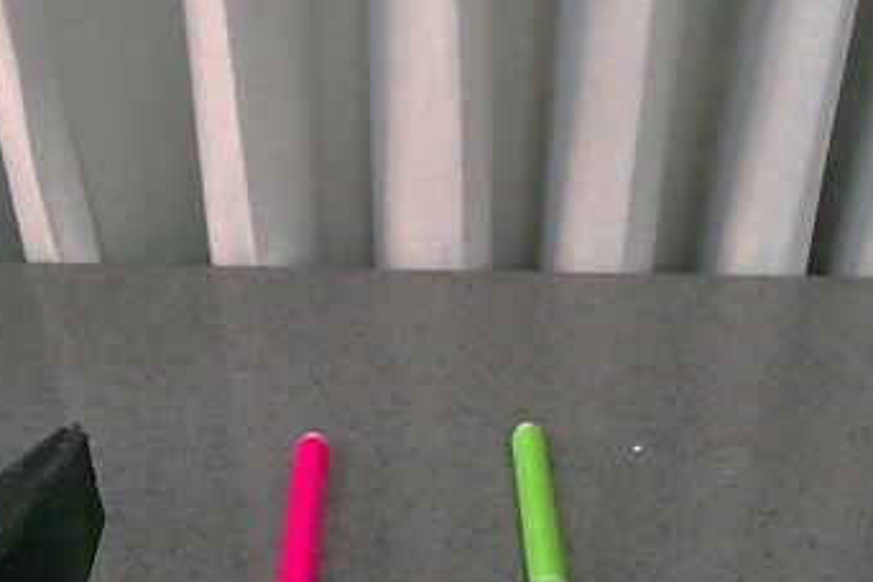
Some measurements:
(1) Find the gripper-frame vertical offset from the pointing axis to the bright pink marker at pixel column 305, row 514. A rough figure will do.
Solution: It's 27 centimeters down.
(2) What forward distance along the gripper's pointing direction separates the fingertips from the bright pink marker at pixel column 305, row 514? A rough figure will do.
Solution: It's 25 centimeters.
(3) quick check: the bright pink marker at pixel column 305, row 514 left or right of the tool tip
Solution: Left, as far as I can tell.
